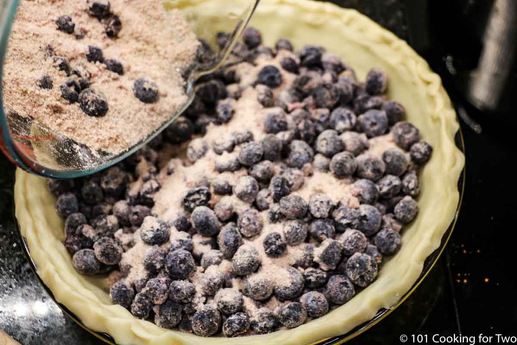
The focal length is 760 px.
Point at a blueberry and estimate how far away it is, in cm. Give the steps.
Location: (361, 269)
Opposite edges: (356, 253), (367, 285)
Size in the image = sqrt((367 - 356)^2 + (285 - 253)^2) = 34 px
Actual size: about 1.7 cm
Distance from the camera = focal length * actual size / size in the image = 760 * 1.7 / 34 = 38.0 cm
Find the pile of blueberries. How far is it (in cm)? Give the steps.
Location: (286, 144)
Opposite edges: (79, 271), (415, 129)
Size in the image = sqrt((415 - 79)^2 + (271 - 129)^2) = 365 px
Actual size: about 19.1 cm
Distance from the camera = focal length * actual size / size in the image = 760 * 19.1 / 365 = 39.8 cm
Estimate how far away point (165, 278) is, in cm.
37.5
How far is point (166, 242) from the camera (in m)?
0.390
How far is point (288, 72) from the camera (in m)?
0.460
